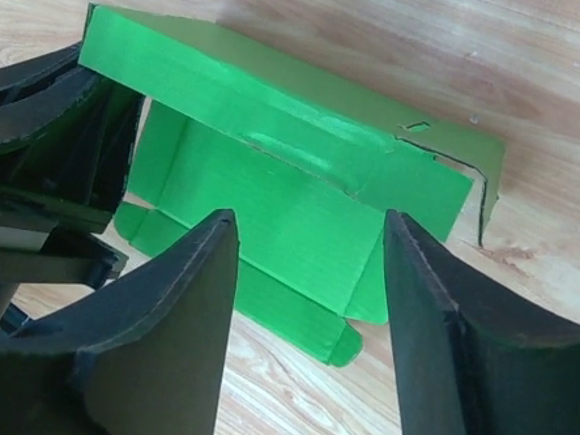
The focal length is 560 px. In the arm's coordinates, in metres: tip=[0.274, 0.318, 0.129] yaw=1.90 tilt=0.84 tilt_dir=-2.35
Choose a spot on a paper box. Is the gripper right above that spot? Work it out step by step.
Paper box: at (284, 154)
Spot straight below the gripper: (412, 163)
Error right in the picture ≈ -0.016 m
Error up in the picture ≈ 0.015 m
Picture right, in the arm's axes = (cos(yaw), sin(yaw)) = (cos(1.90), sin(1.90)) = (-0.323, 0.946)
Picture up, in the arm's axes = (-sin(yaw), cos(yaw)) = (-0.946, -0.323)
Move = error right * picture right + error up * picture up = -0.016 * (-0.323, 0.946) + 0.015 * (-0.946, -0.323) = (-0.009, -0.020) m
Goal = tip + move = (0.274, 0.318) + (-0.009, -0.020) = (0.265, 0.298) m
Distance to move = sqrt((-0.009)^2 + (-0.020)^2) = 0.022 m
Lined up (within 0.02 m)? 0.022 >= 0.02, so no
